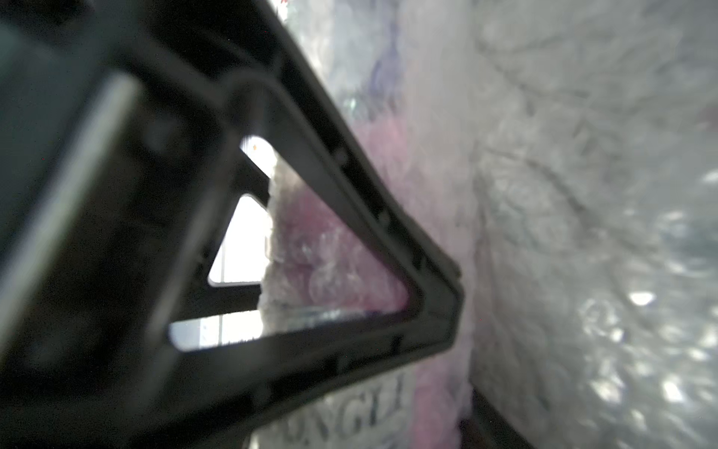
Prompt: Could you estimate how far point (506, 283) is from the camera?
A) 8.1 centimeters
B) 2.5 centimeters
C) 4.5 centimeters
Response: A

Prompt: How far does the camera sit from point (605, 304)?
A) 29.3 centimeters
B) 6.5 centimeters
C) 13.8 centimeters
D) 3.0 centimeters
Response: B

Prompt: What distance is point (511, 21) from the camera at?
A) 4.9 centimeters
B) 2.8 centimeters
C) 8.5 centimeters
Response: C

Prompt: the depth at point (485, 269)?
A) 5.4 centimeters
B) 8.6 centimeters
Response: B

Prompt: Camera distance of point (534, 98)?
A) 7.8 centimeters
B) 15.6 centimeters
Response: A

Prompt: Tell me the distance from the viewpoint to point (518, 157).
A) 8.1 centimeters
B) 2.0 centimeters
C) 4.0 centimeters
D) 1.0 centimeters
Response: A

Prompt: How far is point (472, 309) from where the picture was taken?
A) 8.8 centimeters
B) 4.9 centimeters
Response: A

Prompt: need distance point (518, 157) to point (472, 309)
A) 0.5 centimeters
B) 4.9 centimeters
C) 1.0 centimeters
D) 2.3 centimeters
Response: B

